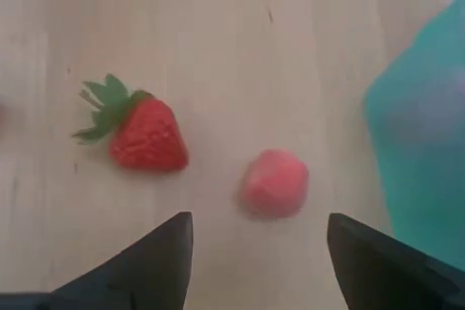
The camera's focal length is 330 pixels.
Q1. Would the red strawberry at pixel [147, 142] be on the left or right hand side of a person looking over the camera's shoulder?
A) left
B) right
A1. A)

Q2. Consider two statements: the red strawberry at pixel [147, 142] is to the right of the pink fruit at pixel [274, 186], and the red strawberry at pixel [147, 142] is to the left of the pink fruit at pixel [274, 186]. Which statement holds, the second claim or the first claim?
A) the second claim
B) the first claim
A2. A)

